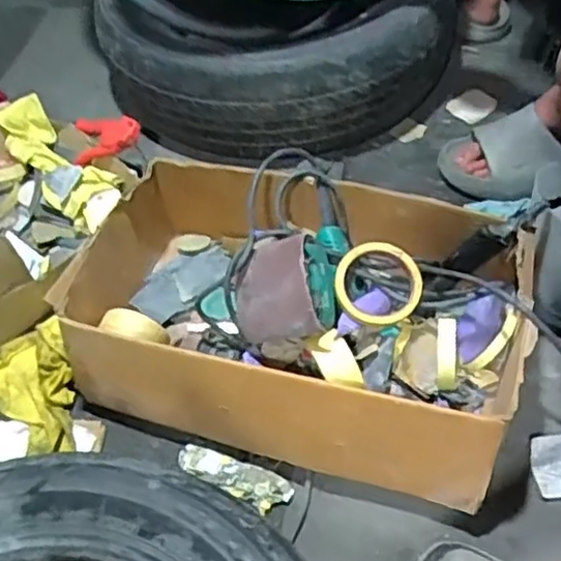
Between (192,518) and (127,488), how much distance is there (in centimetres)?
6.5

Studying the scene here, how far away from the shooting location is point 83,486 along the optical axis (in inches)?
23.81

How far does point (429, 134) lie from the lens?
3.528 ft

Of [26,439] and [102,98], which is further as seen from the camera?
[102,98]

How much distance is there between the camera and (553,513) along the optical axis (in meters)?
0.69

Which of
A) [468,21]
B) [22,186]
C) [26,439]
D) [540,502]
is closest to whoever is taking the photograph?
[540,502]

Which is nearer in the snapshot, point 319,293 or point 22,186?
point 319,293

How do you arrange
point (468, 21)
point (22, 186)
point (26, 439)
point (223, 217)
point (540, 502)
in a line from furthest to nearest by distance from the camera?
point (468, 21) → point (22, 186) → point (223, 217) → point (26, 439) → point (540, 502)

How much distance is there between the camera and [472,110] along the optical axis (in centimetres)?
110.4

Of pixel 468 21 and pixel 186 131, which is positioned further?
pixel 468 21

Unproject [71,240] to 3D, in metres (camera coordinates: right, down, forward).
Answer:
(-0.284, -0.054, 0.953)

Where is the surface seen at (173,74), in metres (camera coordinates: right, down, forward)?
(-0.143, -0.277, 0.944)

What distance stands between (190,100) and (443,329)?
47.7cm

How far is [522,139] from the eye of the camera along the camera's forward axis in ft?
3.14

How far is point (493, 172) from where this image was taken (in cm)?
97.5

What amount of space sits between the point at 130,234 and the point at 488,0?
730 millimetres

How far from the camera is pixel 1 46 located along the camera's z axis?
4.319 ft

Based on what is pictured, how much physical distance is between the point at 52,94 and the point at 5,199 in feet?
1.07

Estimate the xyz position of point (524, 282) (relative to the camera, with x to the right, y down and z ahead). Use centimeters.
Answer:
(24.9, 0.2, 69.0)

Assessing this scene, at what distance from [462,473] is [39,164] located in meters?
0.73

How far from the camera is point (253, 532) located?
572 millimetres

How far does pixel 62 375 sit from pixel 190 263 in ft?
0.71

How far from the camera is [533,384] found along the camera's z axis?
30.94 inches
